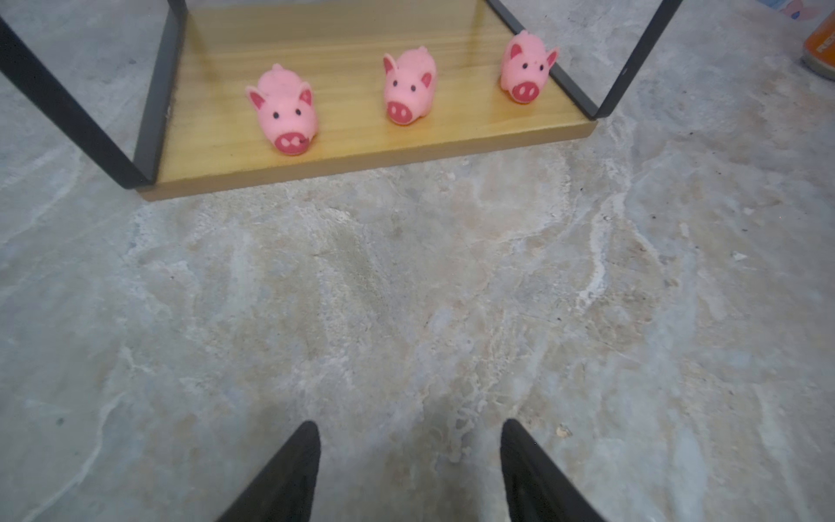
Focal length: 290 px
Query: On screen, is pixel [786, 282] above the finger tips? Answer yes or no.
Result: Yes.
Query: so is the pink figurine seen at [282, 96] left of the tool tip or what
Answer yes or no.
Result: yes
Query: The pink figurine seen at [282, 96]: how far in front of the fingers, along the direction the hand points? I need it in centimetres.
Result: Along the tool axis, the pink figurine seen at [282, 96] sits beyond the tool tip by 11.4 cm.
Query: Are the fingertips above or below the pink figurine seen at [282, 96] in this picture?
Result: In the picture, the fingertips are below the pink figurine seen at [282, 96].
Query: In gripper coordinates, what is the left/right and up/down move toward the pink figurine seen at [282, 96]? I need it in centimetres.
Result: The in-plane displacement from the gripper axis to the pink figurine seen at [282, 96] amounts to 6.5 cm left and 9.3 cm up.
